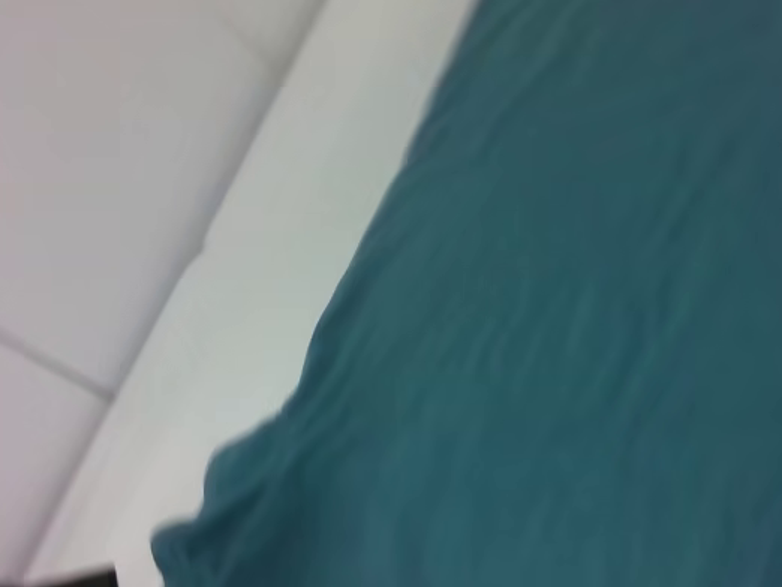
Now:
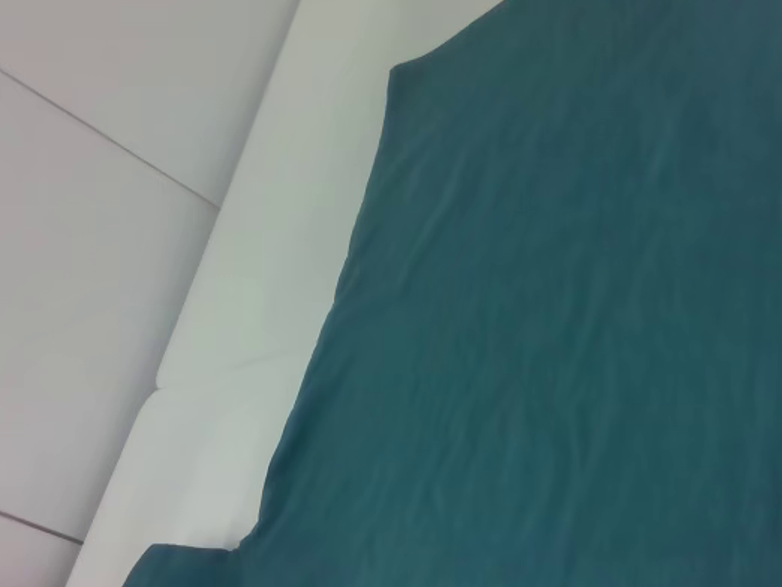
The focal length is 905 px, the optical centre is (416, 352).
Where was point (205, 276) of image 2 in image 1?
[265, 140]
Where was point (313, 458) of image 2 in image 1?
[365, 320]
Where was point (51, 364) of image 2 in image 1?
[102, 210]
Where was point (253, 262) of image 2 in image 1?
[316, 127]
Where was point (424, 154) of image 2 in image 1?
[514, 17]
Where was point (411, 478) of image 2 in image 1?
[468, 342]
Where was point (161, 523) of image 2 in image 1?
[200, 377]
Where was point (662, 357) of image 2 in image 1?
[767, 226]
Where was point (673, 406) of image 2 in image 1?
[773, 276]
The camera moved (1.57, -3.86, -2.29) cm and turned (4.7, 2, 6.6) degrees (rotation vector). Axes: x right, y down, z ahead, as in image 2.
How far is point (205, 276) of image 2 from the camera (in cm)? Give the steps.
Same point in image 1: (265, 140)
Lens distortion: small
Without the rotation = (265, 140) rotated by (-4.7, -2, -6.6) degrees = (216, 236)
Disparity in y = 236 - 276 = -40 px
Pixels from centre = 236 - 352 = -116 px
Depth = (focal length * move down - pixels from centre * move ahead) / disparity = (905 * (-3.86) - (-116) * (-2.29)) / (-40) = (-3493.3 - 265.64) / (-40) = -3758.94 / (-40) = 94.0 cm
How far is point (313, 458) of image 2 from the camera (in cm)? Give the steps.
Same point in image 1: (365, 320)
Lens distortion: small
Without the rotation = (365, 320) rotated by (-4.7, -2, -6.6) degrees = (334, 402)
Disparity in y = 402 - 458 = -56 px
Pixels from centre = 402 - 352 = 50 px
Depth = (focal length * move down - pixels from centre * move ahead) / disparity = (905 * (-3.86) - 50 * (-2.29)) / (-56) = (-3493.3 - (-114.5)) / (-56) = -3378.8 / (-56) = 60.3 cm
